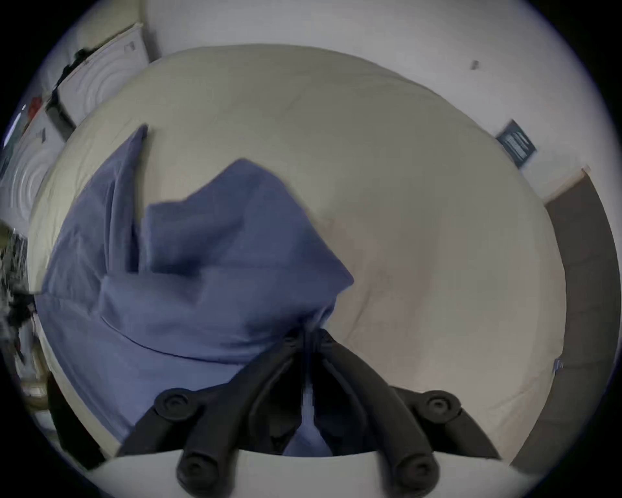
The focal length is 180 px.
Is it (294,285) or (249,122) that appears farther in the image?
(249,122)

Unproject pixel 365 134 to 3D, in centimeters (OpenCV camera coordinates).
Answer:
(6.5, -13.7, 18.6)

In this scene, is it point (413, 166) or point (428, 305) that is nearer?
point (428, 305)

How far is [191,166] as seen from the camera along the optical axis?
0.489 feet

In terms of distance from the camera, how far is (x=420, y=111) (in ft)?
0.79

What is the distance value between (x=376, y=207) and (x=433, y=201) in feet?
0.25

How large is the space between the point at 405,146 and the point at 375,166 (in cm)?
7.1

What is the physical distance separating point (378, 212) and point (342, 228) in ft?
0.13

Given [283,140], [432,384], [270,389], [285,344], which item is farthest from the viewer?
[283,140]

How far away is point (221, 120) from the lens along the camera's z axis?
173 mm

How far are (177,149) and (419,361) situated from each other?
0.33 metres

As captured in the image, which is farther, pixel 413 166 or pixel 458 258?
pixel 413 166

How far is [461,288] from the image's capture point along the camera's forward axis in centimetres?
14.1

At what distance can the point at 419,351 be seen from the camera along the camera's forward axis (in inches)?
4.76

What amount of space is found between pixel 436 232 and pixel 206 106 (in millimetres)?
334

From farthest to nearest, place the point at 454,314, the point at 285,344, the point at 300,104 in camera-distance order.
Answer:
the point at 300,104
the point at 454,314
the point at 285,344

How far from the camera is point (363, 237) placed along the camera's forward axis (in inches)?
5.71

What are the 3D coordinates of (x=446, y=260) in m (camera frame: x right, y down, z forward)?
(0.132, 0.011, 0.148)

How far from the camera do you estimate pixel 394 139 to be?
192mm

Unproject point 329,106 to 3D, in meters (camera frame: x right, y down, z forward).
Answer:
(0.025, -0.193, 0.200)

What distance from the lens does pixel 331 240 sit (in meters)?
0.14

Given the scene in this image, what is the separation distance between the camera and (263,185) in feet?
0.47

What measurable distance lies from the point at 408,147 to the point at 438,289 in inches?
6.89
